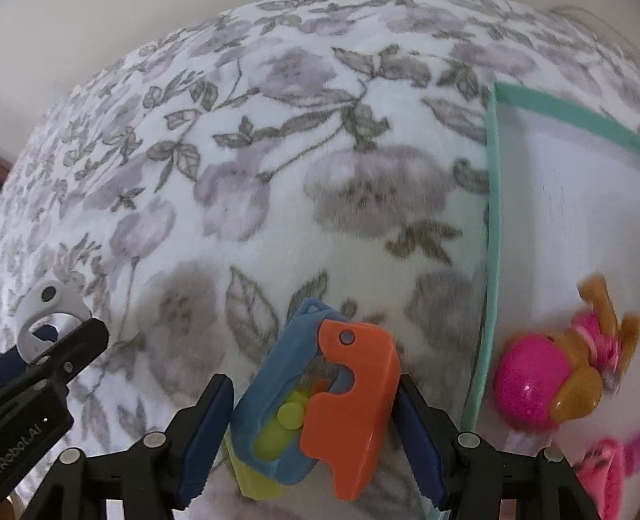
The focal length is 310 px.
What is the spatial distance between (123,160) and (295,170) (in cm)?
17.8

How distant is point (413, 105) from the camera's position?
169 millimetres

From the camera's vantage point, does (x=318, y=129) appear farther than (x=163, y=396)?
Yes

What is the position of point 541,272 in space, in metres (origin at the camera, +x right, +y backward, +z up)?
(0.105, -0.119, -0.002)

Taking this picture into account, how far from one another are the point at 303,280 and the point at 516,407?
0.355 feet

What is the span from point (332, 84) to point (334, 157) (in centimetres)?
6.8

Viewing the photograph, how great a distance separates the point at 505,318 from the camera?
117 mm

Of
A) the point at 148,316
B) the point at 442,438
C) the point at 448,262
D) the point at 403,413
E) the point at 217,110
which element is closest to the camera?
the point at 442,438

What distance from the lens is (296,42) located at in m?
0.222

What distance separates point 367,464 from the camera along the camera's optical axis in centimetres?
8.8

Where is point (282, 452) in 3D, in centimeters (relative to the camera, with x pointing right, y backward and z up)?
(-1.3, -9.5, -6.9)

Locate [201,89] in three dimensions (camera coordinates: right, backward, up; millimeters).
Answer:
(-102, -232, 155)

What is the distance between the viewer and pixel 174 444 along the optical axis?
0.065 metres

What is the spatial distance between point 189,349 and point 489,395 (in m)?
0.150

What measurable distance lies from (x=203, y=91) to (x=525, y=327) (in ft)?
0.942

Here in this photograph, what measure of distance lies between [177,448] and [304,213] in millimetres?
125

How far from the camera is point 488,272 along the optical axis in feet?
0.383

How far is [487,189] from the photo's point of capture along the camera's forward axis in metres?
0.142

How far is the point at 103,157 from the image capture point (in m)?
0.248

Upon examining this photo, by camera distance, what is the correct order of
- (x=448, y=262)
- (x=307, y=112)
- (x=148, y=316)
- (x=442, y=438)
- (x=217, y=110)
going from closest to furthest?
(x=442, y=438)
(x=448, y=262)
(x=148, y=316)
(x=307, y=112)
(x=217, y=110)

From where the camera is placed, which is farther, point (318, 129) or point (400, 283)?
point (318, 129)

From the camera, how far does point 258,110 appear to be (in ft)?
0.652

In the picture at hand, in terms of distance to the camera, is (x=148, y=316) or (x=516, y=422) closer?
(x=516, y=422)
